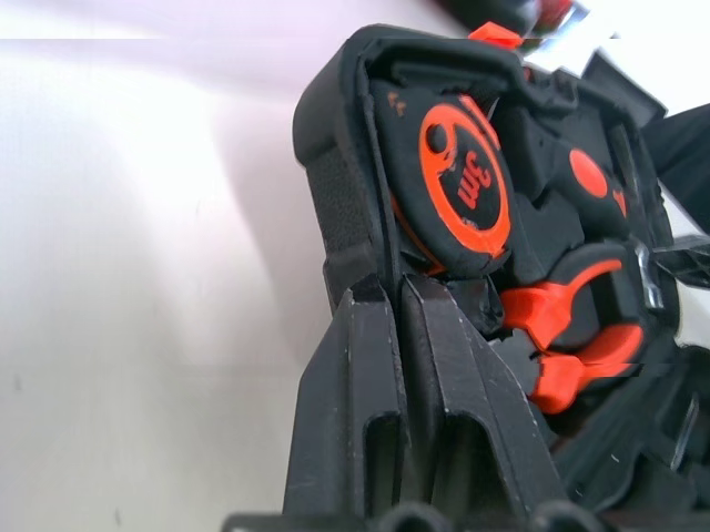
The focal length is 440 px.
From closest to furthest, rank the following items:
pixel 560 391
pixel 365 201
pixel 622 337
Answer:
pixel 365 201
pixel 560 391
pixel 622 337

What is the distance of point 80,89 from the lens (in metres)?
0.151

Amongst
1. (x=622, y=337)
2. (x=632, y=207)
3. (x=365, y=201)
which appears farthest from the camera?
(x=632, y=207)

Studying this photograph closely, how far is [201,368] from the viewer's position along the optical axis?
5.02 inches

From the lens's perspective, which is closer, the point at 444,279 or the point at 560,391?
the point at 444,279

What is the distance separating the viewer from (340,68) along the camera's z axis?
10.2 centimetres

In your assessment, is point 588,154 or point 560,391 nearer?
point 560,391

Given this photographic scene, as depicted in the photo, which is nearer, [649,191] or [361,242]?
[361,242]

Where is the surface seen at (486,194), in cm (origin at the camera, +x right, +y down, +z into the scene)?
(3.7, -2.1, 12.3)

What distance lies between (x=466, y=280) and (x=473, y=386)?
0.192ft

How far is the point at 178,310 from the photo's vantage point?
0.436 ft

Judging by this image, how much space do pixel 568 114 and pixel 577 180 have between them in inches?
1.17

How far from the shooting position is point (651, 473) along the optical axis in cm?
14.7

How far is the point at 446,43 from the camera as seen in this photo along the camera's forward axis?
4.88 inches

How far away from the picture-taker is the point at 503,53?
0.143 metres

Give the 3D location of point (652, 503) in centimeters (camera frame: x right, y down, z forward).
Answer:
(9.6, 7.5, 14.0)

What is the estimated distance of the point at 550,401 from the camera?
13.4 cm

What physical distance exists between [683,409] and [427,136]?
6.06 inches

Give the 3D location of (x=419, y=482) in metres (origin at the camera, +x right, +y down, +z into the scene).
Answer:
(0.010, 0.033, 0.068)

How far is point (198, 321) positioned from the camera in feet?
0.439

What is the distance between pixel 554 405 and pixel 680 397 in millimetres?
79

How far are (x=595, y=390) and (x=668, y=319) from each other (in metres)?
0.070

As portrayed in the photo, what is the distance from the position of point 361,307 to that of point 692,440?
167 millimetres
